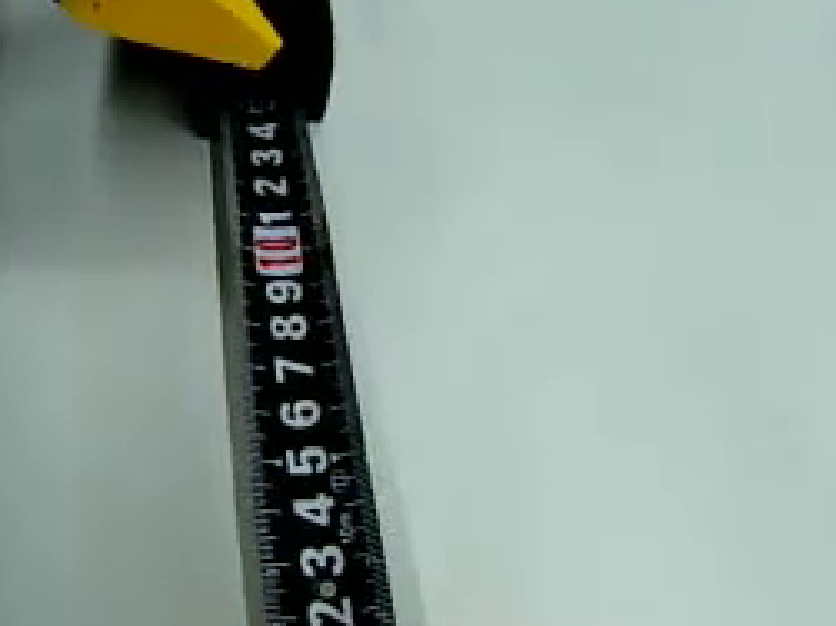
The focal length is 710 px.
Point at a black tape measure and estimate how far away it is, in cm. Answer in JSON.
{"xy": [308, 494], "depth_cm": 12.2}
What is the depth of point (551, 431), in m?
0.15
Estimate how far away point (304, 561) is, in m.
0.12
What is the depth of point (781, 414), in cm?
14.6
